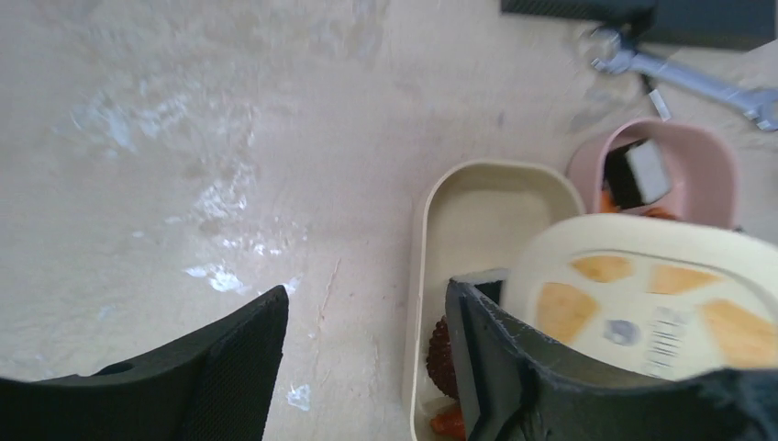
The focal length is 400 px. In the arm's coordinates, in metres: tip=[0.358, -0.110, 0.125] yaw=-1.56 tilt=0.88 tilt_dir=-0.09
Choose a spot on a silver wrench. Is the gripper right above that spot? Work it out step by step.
Silver wrench: at (754, 101)
Where the gripper would land: (361, 265)
Error right in the picture ≈ 0.301 m
Error up in the picture ≈ 0.124 m
Picture right, in the arm's axes = (cos(yaw), sin(yaw)) = (cos(-1.56), sin(-1.56)) = (0.011, -1.000)
Picture up, in the arm's axes = (-sin(yaw), cos(yaw)) = (1.000, 0.011)
Move = error right × picture right + error up × picture up = 0.301 × (0.011, -1.000) + 0.124 × (1.000, 0.011) = (0.127, -0.300) m
New position = tip + move = (0.358, -0.110) + (0.127, -0.300) = (0.485, -0.410) m
Distance to move = √(0.127² + (-0.300)²) = 0.326 m
Lined up (within 0.02 m)? 0.326 ≥ 0.02, so no
